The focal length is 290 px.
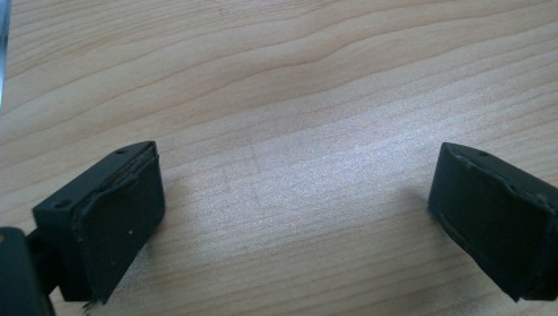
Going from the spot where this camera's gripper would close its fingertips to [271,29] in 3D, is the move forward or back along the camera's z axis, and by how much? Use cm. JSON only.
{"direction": "forward", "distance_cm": 2.1}

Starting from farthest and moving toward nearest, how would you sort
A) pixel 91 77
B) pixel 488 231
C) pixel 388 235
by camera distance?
1. pixel 91 77
2. pixel 388 235
3. pixel 488 231

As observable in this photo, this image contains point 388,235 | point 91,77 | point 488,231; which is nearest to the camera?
point 488,231

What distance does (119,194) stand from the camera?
2.72 inches

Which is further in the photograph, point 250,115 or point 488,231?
point 250,115

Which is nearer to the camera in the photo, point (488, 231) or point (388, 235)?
point (488, 231)

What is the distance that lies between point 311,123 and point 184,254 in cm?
6.8

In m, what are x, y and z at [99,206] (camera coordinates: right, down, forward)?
(-0.040, 0.011, 0.063)

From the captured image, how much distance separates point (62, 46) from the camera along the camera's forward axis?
4.98 inches

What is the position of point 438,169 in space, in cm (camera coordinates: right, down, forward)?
(4.9, 0.3, 8.7)

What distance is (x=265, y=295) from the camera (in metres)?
0.093

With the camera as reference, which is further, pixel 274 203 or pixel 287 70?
pixel 287 70

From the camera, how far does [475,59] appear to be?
13.0 centimetres

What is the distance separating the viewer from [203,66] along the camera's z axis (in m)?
0.124

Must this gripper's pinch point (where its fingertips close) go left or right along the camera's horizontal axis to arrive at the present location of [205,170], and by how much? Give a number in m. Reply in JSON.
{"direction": "left", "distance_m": 0.037}

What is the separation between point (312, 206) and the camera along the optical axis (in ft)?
0.340

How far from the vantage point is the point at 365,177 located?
108 mm

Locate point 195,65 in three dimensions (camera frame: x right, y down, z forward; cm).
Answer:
(-3.7, -4.1, 12.5)

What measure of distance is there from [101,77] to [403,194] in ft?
0.433

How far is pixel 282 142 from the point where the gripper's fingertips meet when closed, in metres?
0.012

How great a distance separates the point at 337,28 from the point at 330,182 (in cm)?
7.6

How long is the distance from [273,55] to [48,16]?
107mm

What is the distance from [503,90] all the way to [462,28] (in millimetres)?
36

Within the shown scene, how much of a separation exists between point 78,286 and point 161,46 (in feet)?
0.337

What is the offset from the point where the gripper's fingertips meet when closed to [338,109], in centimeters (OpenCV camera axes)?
(1.5, -2.2, 0.7)

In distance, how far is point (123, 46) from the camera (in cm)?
12.7

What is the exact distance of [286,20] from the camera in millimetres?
135
